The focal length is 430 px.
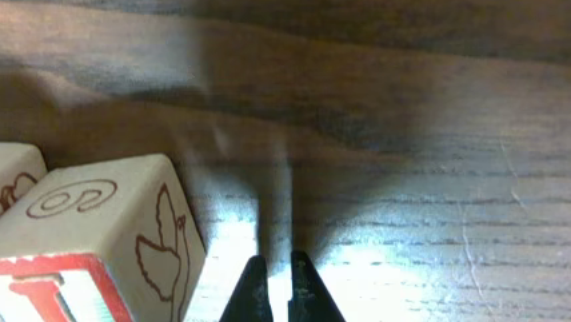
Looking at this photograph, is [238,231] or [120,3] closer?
[120,3]

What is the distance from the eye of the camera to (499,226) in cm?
9.0

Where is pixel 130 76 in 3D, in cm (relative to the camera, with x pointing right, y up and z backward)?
(-3.0, 1.6, -8.2)

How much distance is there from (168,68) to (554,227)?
0.082 m

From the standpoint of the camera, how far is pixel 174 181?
90mm

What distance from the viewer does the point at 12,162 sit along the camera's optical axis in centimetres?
8.4

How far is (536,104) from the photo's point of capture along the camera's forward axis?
76mm

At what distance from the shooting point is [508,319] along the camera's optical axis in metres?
0.102

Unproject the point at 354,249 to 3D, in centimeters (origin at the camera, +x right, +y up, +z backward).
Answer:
(1.5, -1.9, -9.7)

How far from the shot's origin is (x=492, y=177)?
84 millimetres

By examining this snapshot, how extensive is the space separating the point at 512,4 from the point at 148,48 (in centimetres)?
6.3

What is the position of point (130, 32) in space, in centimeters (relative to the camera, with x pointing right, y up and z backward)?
(-2.9, 2.4, -7.7)

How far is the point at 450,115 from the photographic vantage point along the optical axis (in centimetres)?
7.9

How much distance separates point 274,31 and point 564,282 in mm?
80

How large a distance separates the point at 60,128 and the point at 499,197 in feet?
0.297

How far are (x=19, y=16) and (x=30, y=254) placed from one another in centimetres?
4.4

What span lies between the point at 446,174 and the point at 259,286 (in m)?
0.041

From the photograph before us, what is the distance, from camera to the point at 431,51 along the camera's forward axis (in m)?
0.074

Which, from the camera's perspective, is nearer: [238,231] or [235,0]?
[235,0]

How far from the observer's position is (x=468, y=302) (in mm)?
101
